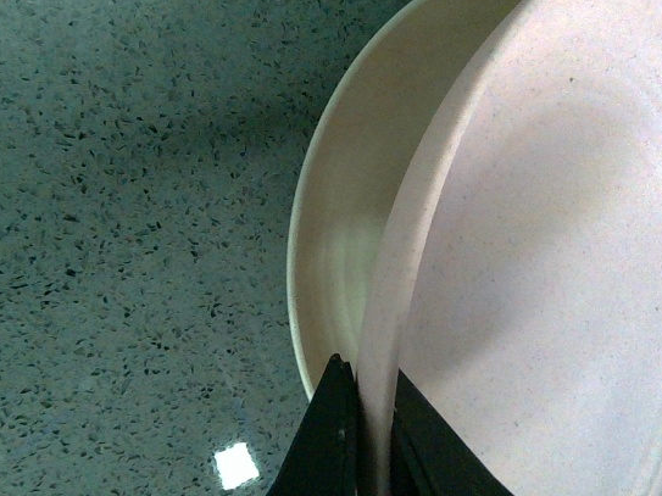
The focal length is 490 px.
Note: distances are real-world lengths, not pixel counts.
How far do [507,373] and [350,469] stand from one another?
0.264 feet

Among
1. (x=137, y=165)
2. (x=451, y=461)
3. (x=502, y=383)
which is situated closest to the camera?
(x=451, y=461)

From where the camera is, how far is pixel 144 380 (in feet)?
0.512

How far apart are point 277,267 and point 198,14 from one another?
0.294 feet

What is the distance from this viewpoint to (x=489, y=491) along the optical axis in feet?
0.212

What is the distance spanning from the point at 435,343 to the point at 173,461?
0.335 ft

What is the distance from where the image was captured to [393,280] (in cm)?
7.9

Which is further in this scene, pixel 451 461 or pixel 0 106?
pixel 0 106

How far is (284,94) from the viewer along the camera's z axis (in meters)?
0.175

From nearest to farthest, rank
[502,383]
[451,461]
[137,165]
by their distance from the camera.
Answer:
1. [451,461]
2. [502,383]
3. [137,165]

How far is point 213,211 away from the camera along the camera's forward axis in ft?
0.541

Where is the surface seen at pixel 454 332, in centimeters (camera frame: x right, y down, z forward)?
(3.1, 2.1, 12.2)

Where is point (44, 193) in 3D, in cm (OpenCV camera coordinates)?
(-8.8, -1.7, 14.5)

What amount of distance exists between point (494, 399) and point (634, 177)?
0.277 ft

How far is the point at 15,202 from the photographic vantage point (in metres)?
0.142

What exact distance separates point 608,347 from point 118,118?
174 millimetres

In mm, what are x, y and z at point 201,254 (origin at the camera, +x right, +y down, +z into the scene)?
(-44, 2, 163)

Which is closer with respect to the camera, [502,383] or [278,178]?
[502,383]

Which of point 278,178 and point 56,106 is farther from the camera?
point 278,178

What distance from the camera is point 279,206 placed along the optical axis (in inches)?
6.85

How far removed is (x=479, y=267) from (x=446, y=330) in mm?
19

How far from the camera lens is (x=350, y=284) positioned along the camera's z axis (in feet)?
0.555

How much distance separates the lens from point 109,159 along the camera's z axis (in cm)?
15.2
